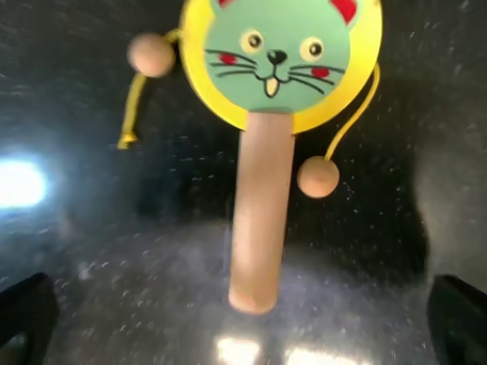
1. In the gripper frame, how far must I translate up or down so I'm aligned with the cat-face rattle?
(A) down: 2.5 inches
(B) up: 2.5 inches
B
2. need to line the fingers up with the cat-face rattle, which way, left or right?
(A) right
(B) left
A
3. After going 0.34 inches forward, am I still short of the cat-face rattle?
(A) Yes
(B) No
A
